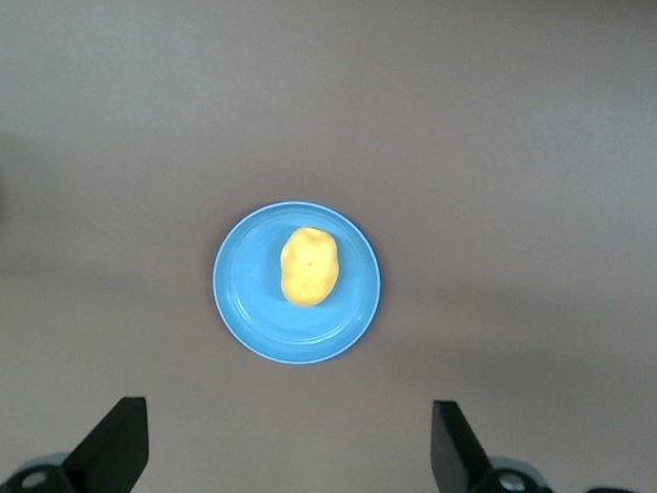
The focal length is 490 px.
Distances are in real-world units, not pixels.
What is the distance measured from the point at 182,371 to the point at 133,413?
1.697ft

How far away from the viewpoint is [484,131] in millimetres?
559

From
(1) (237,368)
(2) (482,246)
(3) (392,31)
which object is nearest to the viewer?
(3) (392,31)

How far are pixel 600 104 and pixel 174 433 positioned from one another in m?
0.668

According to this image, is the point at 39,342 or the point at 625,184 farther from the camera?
the point at 39,342

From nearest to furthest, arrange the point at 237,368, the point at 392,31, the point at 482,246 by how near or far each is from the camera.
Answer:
the point at 392,31, the point at 482,246, the point at 237,368

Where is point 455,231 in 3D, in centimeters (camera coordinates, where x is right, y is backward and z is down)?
(15.2, -58.2, -1.8)

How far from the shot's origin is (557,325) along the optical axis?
600 mm

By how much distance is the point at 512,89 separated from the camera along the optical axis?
0.549 m

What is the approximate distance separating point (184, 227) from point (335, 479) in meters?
0.387

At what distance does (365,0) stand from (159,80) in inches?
10.04

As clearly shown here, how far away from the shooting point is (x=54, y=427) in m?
0.646

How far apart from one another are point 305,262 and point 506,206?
24.9 centimetres

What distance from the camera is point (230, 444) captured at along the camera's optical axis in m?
0.643

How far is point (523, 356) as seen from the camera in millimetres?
608

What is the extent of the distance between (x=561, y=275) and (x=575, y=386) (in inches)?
5.80

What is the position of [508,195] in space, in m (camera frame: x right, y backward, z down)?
(0.214, -0.572, -0.061)

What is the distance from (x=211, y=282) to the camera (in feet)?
1.979

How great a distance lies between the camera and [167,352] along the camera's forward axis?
2.040 feet

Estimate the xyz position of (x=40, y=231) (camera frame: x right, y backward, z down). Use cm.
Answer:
(-36.0, -59.8, -1.9)

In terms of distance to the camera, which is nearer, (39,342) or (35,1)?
(35,1)

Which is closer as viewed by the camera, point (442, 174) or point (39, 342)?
point (442, 174)

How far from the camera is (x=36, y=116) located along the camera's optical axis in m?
0.571
